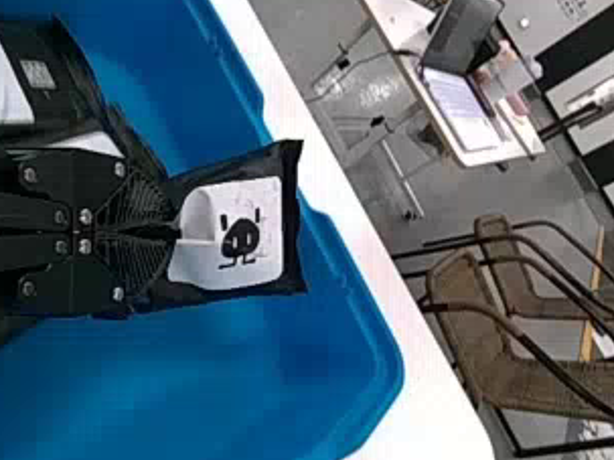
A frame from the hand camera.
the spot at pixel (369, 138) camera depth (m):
1.2
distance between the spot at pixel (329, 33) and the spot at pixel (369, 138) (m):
1.7
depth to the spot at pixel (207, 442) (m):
0.2
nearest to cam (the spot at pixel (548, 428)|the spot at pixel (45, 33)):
spot at pixel (45, 33)
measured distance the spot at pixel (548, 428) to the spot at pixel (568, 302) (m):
1.2
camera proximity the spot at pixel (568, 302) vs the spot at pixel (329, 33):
spot at pixel (568, 302)
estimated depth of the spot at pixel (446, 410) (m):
0.4
